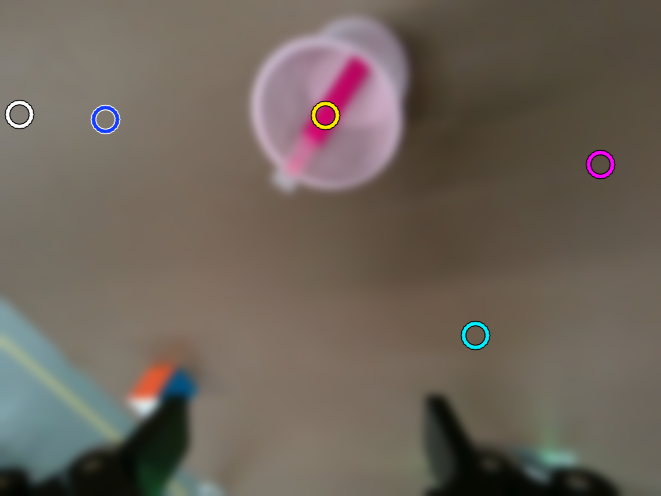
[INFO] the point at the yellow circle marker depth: 26 centimeters
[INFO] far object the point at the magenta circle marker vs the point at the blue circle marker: the point at the blue circle marker
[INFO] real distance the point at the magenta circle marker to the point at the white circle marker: 53 centimeters
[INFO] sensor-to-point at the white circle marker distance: 40 centimeters
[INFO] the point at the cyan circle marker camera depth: 44 centimeters
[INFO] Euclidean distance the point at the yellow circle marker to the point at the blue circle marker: 25 centimeters
